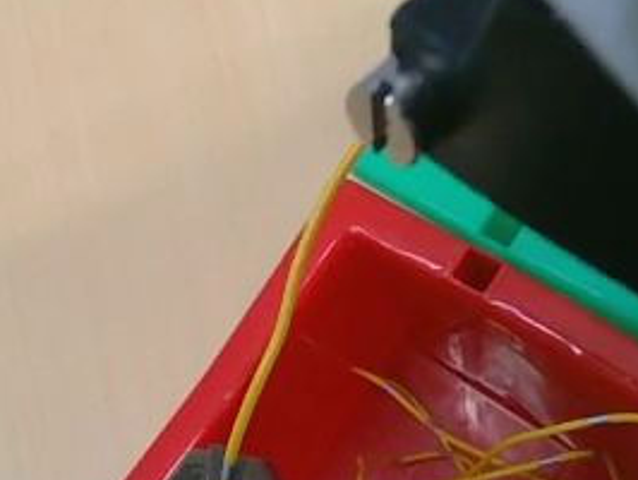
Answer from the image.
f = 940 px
The camera is separated from pixel 200,303 by 10.9 inches.
Pixel 480,294 sits 7.0 inches from the camera.
Measured from the camera, the farther of pixel 313,327 and pixel 113,298 is pixel 113,298.
The distance between the lens and pixel 344,469 is 9.6 inches.
Pixel 315,109 has a depth from the camera of 11.5 inches.
